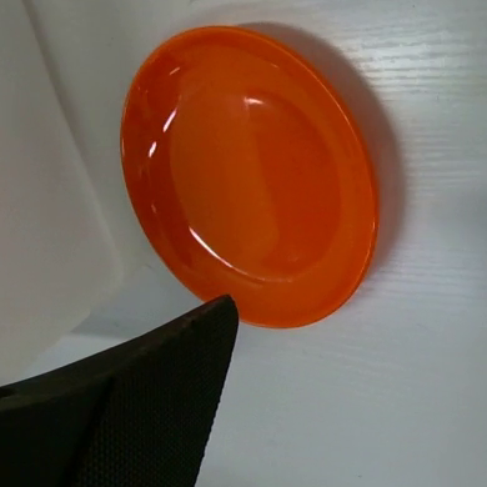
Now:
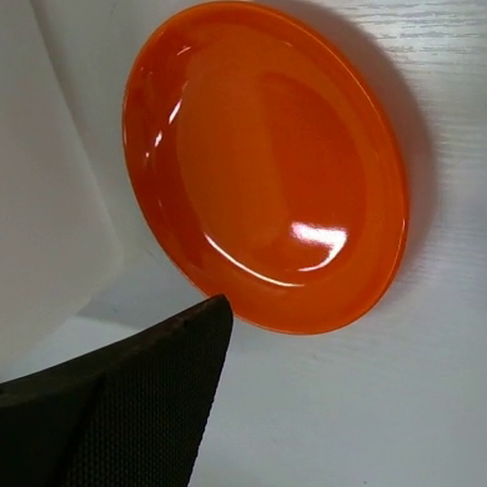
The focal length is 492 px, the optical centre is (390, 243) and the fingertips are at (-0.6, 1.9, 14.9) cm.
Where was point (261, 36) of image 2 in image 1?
[243, 55]
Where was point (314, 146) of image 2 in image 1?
[293, 153]
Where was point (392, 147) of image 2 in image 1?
[362, 150]
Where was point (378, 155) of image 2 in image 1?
[350, 160]
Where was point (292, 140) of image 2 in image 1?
[273, 148]
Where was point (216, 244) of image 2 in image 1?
[206, 244]
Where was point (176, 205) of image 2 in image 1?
[169, 210]
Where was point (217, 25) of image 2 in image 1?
[205, 47]
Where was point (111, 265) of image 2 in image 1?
[111, 277]
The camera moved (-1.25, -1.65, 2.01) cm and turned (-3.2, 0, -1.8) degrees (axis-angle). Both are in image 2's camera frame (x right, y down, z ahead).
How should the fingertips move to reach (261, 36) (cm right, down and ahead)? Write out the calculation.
In image 1: (243, 55)
Lens distortion: small
With the camera's turn undone = (243, 55) rotated by (3.2, 0, 1.8) degrees = (246, 18)
Parallax in y = 18 - 36 = -18 px
Pixels from centre = 18 - 243 = -225 px
Depth = (focal length * move down - pixels from centre * move ahead) / parallax = (492 * (-1.65) - (-225) * 2.01) / (-18) = (-811.8 - (-452.25)) / (-18) = -359.55 / (-18) = 20.0 cm
Right of the camera = (x - centre x) * depth / focal length = (261 - 390) * 20.0 / 492 = -5.2 cm
Down from the camera = (y - centre y) * depth / focal length = (36 - 243) * 20.0 / 492 = -8.4 cm
From the fingertips = (right, down, depth) - fingertips = (-5.2, -8.4, 20.0) - (-0.6, 1.9, 14.9) = (-4.6, -10.3, 5.1) cm
Would the fingertips close on that exact spot? no
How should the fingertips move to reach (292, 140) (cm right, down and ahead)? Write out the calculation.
In image 1: (273, 148)
Lens distortion: small
With the camera's turn undone = (273, 148) rotated by (3.2, 0, 1.8) degrees = (275, 115)
Parallax in y = 115 - 140 = -25 px
Pixels from centre = 115 - 243 = -128 px
Depth = (focal length * move down - pixels from centre * move ahead) / parallax = (492 * (-1.65) - (-128) * 2.01) / (-25) = (-811.8 - (-257.28)) / (-25) = -554.52 / (-25) = 22.2 cm
Right of the camera = (x - centre x) * depth / focal length = (292 - 390) * 22.2 / 492 = -4.4 cm
Down from the camera = (y - centre y) * depth / focal length = (140 - 243) * 22.2 / 492 = -4.6 cm
From the fingertips = (right, down, depth) - fingertips = (-4.4, -4.6, 22.2) - (-0.6, 1.9, 14.9) = (-3.8, -6.5, 7.3) cm
Would the fingertips close on that exact spot? no
